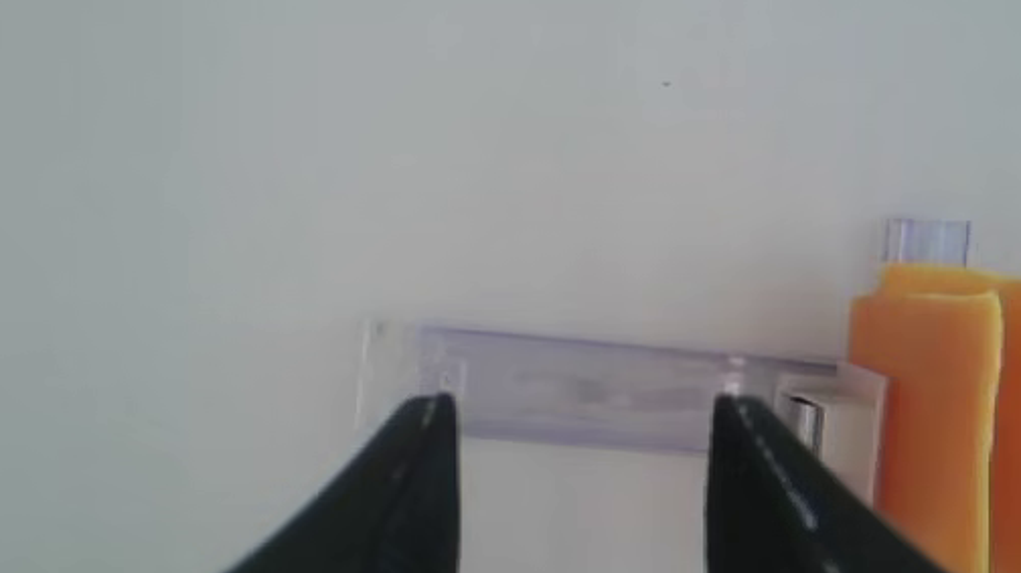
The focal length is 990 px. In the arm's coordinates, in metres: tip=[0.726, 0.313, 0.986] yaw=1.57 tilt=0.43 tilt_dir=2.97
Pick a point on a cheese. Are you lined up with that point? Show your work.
Cheese: pixel (932, 422)
Where the gripper would land: (530, 327)
Offset right in the picture ≈ 0.101 m
Offset up in the picture ≈ -0.020 m
Picture right, in the arm's axes = (cos(yaw), sin(yaw)) = (cos(1.57), sin(1.57)) = (0.001, 1.000)
Picture up, in the arm's axes = (-sin(yaw), cos(yaw)) = (-1.000, 0.001)
Move = offset right × picture right + offset up × picture up = 0.101 × (0.001, 1.000) + (-0.020) × (-1.000, 0.001) = (0.020, 0.101) m
Target = tip + move = (0.726, 0.313) + (0.020, 0.101) = (0.746, 0.414) m
Length of the move = √(0.020² + 0.101²) = 0.103 m
Lined up (within 0.02 m)? 0.103 ≥ 0.02, so no
